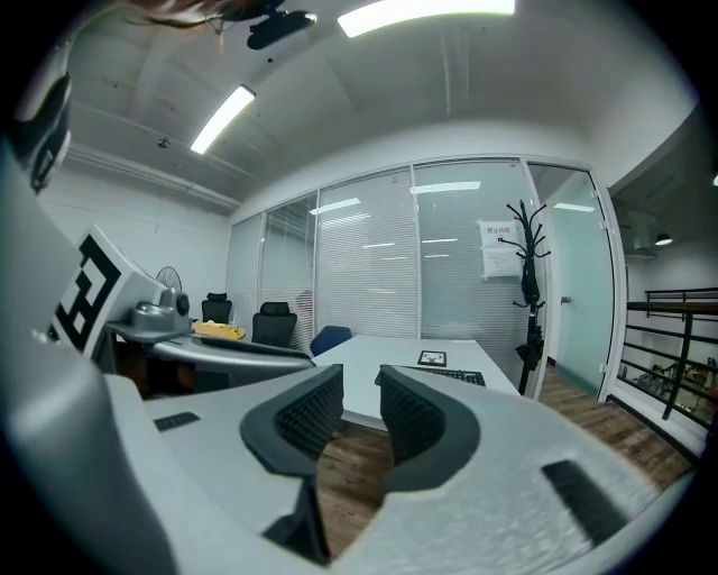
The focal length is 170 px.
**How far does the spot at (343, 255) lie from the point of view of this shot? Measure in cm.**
170 cm

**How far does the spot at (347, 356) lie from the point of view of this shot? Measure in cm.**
96 cm

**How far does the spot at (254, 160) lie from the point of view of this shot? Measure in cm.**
258 cm

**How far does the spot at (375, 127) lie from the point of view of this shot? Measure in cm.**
166 cm

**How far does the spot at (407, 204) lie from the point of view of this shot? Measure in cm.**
146 cm

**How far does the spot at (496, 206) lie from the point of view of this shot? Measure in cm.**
113 cm

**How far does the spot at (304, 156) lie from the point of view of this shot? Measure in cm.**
211 cm

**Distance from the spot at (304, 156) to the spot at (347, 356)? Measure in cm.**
269 cm

